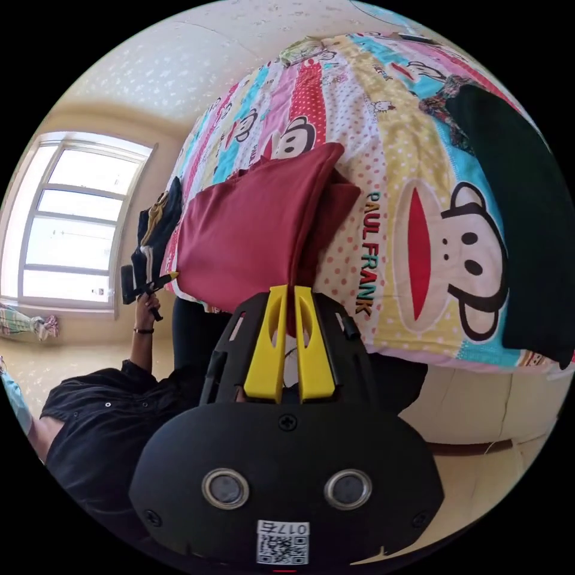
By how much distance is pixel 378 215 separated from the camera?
19.6cm

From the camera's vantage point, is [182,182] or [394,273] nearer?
[394,273]

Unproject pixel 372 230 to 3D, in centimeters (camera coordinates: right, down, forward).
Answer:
(11.2, -8.5, 20.0)

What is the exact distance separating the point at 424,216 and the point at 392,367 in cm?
21.3

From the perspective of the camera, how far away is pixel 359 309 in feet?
0.684

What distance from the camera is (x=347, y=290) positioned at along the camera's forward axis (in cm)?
22.1

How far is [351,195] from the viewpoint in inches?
8.18

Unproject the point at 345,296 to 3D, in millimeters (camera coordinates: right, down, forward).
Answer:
(78, 3, 222)

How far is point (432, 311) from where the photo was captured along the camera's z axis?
0.154 meters

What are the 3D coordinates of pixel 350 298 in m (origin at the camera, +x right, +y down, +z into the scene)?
(0.083, 0.006, 0.218)

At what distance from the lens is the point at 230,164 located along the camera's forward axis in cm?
45.6

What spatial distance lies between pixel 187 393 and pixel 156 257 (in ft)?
2.544

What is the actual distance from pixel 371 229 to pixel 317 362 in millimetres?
201

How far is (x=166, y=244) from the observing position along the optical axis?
0.749m

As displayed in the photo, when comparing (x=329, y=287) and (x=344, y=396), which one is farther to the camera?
(x=329, y=287)

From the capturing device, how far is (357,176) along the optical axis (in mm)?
211

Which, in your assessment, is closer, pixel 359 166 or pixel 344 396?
pixel 344 396

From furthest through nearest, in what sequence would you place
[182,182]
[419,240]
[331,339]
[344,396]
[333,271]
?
[182,182] → [333,271] → [419,240] → [331,339] → [344,396]

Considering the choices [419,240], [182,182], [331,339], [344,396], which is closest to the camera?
[344,396]

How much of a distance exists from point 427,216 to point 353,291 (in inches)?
5.82

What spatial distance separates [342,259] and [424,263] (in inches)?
4.37

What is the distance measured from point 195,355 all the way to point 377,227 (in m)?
0.613

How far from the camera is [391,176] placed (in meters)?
0.182
